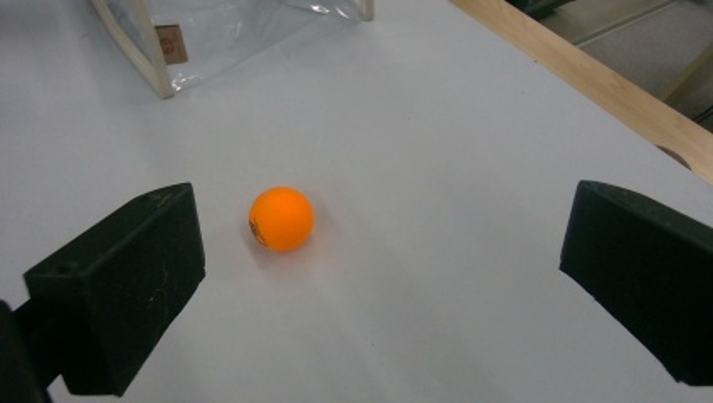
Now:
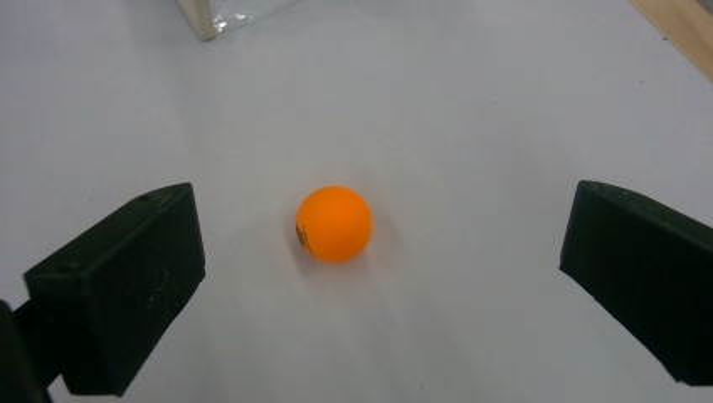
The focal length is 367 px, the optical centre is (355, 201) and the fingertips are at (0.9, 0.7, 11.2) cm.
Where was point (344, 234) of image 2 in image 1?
[289, 220]
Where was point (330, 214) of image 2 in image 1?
[276, 204]
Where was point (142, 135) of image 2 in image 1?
[112, 174]
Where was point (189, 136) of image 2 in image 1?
[154, 171]
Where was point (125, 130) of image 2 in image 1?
[97, 172]
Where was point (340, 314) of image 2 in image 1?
[296, 295]
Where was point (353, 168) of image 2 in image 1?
[298, 180]
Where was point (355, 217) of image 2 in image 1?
[299, 209]
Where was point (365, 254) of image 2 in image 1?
[313, 243]
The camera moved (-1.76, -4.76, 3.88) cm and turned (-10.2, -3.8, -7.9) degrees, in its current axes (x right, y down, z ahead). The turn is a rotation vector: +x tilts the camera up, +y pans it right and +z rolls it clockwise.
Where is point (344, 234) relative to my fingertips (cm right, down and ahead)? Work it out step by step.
Same point in image 1: (289, 220)
Lens distortion: small
Corrected for the turn = (289, 220) rotated by (10.2, 3.8, 7.9) degrees = (316, 147)
Parallax in y = 147 - 234 = -87 px
Pixels from centre = 147 - 201 = -54 px
Depth = (focal length × move down - pixels from centre × move ahead) / parallax = (367 × (-4.76) - (-54) × 3.88) / (-87) = (-1746.92 - (-209.52)) / (-87) = -1537.4 / (-87) = 17.7 cm
Right of the camera = (x - centre x) × depth / focal length = (344 - 355) × 17.7 / 367 = -0.5 cm
Down from the camera = (y - centre y) × depth / focal length = (234 - 201) × 17.7 / 367 = 1.6 cm
Offset = (right, down, depth) - fingertips = (-0.5, 1.6, 17.7) - (0.9, 0.7, 11.2) = (-1.4, 0.9, 6.5) cm
Is that point where the fingertips would close? no
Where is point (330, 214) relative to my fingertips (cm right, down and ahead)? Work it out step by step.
Same point in image 1: (276, 204)
Lens distortion: small
Corrected for the turn = (276, 204) rotated by (10.2, 3.8, 7.9) degrees = (305, 129)
Parallax in y = 129 - 214 = -85 px
Pixels from centre = 129 - 201 = -72 px
Depth = (focal length × move down - pixels from centre × move ahead) / parallax = (367 × (-4.76) - (-72) × 3.88) / (-85) = (-1746.92 - (-279.36)) / (-85) = -1467.56 / (-85) = 17.3 cm
Right of the camera = (x - centre x) × depth / focal length = (330 - 355) × 17.3 / 367 = -1.2 cm
Down from the camera = (y - centre y) × depth / focal length = (214 - 201) × 17.3 / 367 = 0.6 cm
Offset = (right, down, depth) - fingertips = (-1.2, 0.6, 17.3) - (0.9, 0.7, 11.2) = (-2.1, -0.1, 6.1) cm
Is that point where the fingertips would close? no
